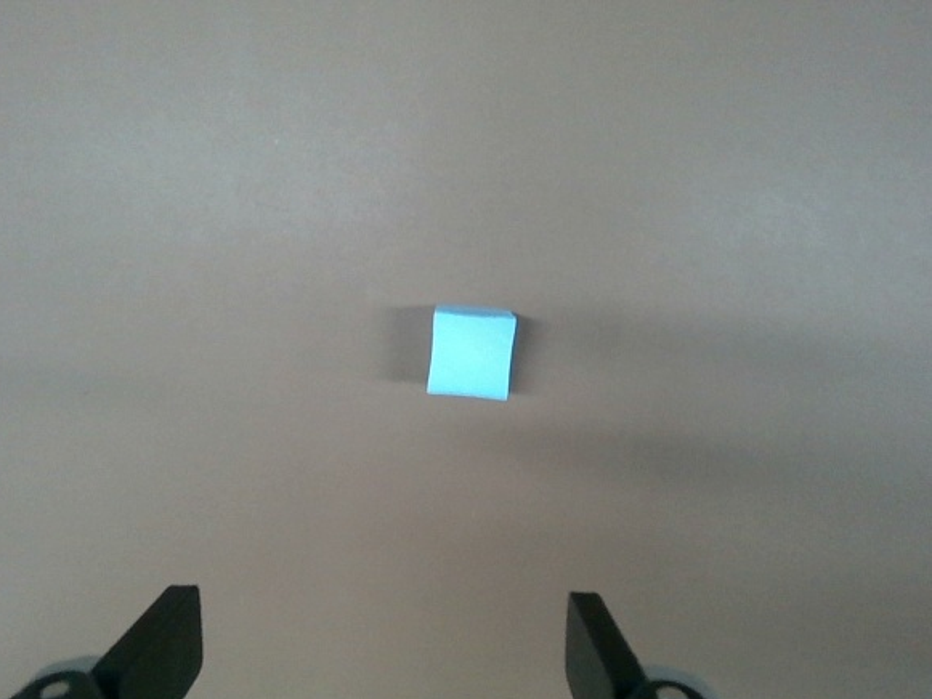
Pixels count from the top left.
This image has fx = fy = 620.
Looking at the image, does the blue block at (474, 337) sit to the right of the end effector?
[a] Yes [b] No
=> [a] Yes
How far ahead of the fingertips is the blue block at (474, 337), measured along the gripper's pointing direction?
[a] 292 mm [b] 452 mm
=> [a] 292 mm
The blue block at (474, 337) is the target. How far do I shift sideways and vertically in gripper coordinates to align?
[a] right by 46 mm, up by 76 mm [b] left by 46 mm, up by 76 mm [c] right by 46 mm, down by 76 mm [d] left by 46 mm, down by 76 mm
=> [a] right by 46 mm, up by 76 mm
